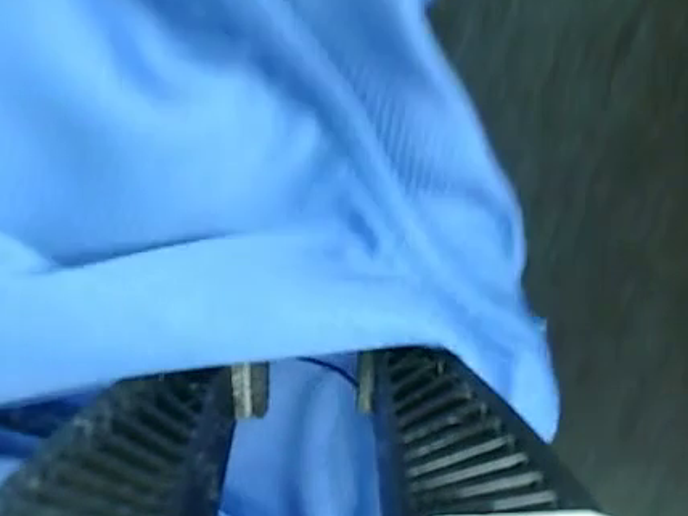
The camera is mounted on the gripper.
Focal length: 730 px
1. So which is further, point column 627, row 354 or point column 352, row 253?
Point column 627, row 354.
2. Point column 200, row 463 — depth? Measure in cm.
~9.6 centimetres.
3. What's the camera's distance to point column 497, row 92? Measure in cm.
~13.0 centimetres.
